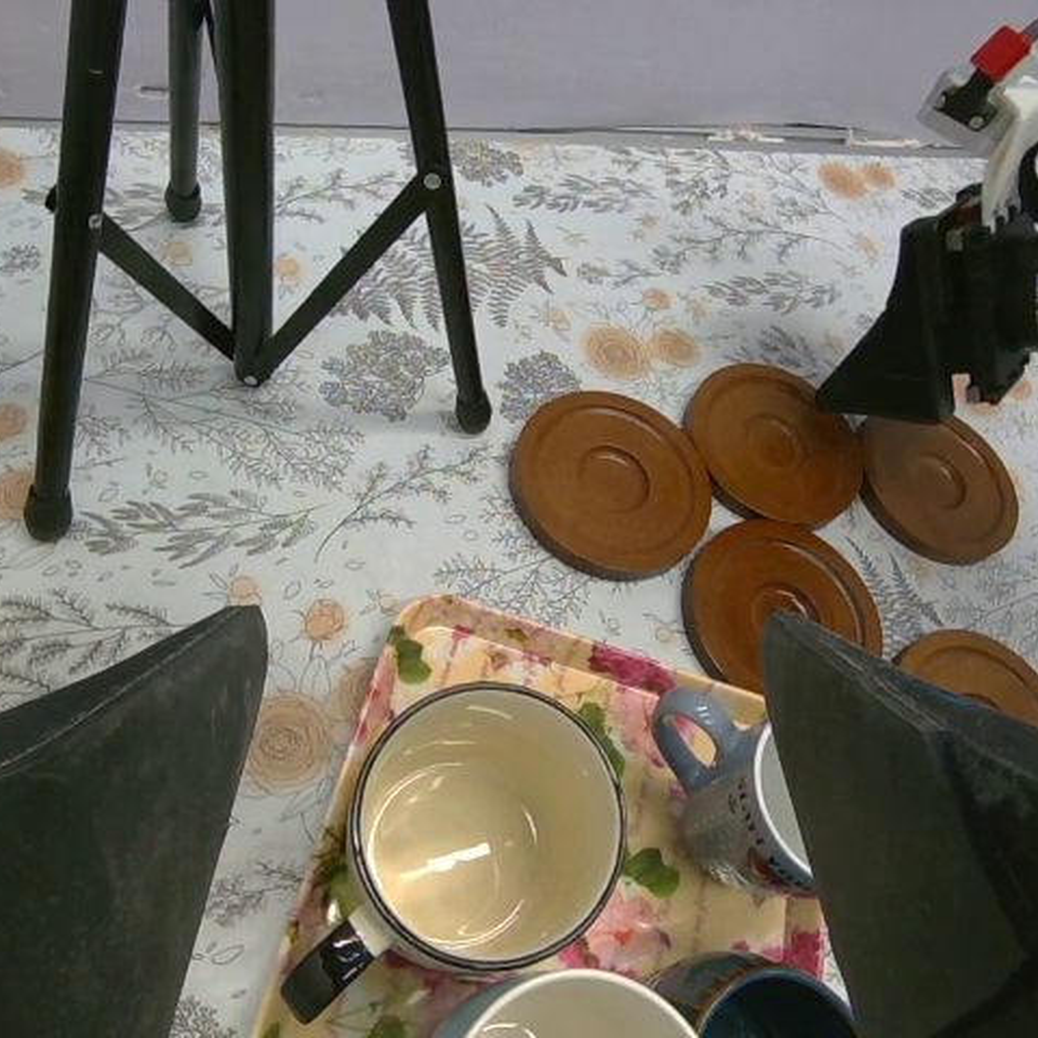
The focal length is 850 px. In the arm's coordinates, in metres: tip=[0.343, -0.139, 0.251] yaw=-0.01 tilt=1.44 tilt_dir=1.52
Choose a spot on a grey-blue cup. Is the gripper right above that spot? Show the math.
Grey-blue cup: pixel (738, 827)
Where the gripper would land: (365, 852)
Error right in the picture ≈ 0.128 m
Error up in the picture ≈ 0.005 m
Picture right, in the arm's axes = (cos(yaw), sin(yaw)) = (cos(-0.01), sin(-0.01)) = (1.000, -0.010)
Picture up, in the arm's axes = (-sin(yaw), cos(yaw)) = (0.010, 1.000)
Move = error right * picture right + error up * picture up = 0.128 * (1.000, -0.010) + 0.005 * (0.010, 1.000) = (0.128, 0.004) m
Goal = tip + move = (0.343, -0.139) + (0.128, 0.004) = (0.471, -0.135) m
Distance to move = sqrt(0.128^2 + 0.004^2) = 0.128 m
Lined up (within 0.02 m)? 0.128 >= 0.02, so no
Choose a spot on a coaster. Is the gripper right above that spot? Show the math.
Coaster: pixel (608, 476)
Where the gripper would land: (365, 852)
Error right in the picture ≈ 0.109 m
Error up in the picture ≈ 0.195 m
Picture right, in the arm's axes = (cos(yaw), sin(yaw)) = (cos(-0.01), sin(-0.01)) = (1.000, -0.010)
Picture up, in the arm's axes = (-sin(yaw), cos(yaw)) = (0.010, 1.000)
Move = error right * picture right + error up * picture up = 0.109 * (1.000, -0.010) + 0.195 * (0.010, 1.000) = (0.111, 0.194) m
Goal = tip + move = (0.343, -0.139) + (0.111, 0.194) = (0.454, 0.055) m
Distance to move = sqrt(0.111^2 + 0.194^2) = 0.224 m
Lined up (within 0.02 m)? 0.224 >= 0.02, so no
